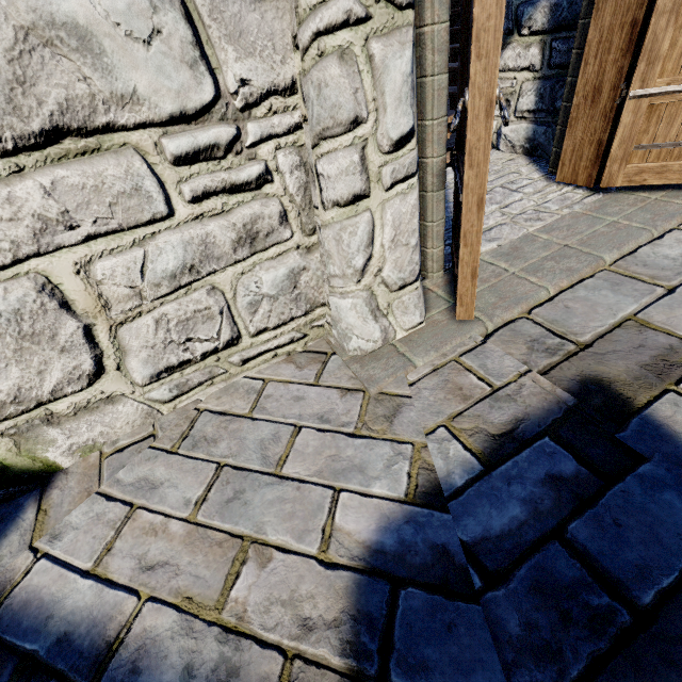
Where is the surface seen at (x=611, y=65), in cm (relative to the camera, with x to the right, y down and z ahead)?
(203, -207, 256)

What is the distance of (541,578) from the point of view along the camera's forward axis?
112cm

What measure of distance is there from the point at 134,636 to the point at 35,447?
1.07 meters

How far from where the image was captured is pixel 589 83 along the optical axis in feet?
8.92

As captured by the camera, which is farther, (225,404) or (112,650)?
(225,404)

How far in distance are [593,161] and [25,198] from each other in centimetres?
386

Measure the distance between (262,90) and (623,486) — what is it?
207cm

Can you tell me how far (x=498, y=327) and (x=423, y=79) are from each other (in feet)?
4.49

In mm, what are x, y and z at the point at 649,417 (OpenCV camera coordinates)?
(1315, 325, 1453)

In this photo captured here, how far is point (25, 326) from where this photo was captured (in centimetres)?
141

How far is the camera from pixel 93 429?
1.79 m

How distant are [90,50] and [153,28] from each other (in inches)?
8.6

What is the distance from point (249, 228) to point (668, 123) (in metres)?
3.19

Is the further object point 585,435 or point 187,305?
point 187,305

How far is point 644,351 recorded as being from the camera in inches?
69.4

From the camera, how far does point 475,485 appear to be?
4.51 ft

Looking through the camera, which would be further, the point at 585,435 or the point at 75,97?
the point at 585,435

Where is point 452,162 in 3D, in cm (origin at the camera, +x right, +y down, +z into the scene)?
(67, -107, 205)

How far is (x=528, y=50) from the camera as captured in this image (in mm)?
3578

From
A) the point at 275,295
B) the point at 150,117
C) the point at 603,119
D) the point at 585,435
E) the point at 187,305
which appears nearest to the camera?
the point at 150,117

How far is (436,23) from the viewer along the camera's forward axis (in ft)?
4.99

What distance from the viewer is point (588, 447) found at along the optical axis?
143 cm

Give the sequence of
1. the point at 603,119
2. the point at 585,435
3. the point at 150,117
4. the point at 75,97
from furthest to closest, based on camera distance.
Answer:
1. the point at 603,119
2. the point at 585,435
3. the point at 150,117
4. the point at 75,97
